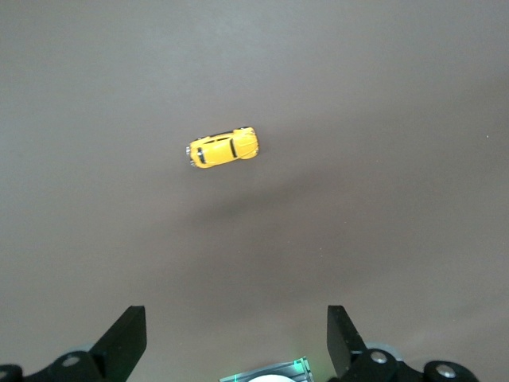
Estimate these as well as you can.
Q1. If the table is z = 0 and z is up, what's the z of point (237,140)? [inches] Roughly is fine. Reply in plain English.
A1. Point (237,140) is 1 inch above the table.

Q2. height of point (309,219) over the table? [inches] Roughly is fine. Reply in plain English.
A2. Relative to the table, the height of point (309,219) is 0 inches.

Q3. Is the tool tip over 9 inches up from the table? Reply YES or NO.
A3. YES

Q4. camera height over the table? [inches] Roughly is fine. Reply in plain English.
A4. The lens's height over the table is 19 inches.

